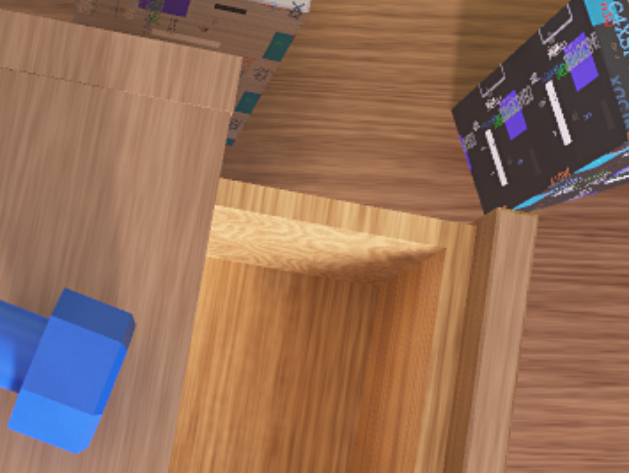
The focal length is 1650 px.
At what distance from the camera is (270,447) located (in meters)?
0.559

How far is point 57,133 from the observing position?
1.393 feet

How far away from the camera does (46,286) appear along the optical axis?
0.418 meters

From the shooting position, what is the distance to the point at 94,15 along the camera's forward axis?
56.8cm

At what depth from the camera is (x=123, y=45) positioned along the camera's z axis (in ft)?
1.412
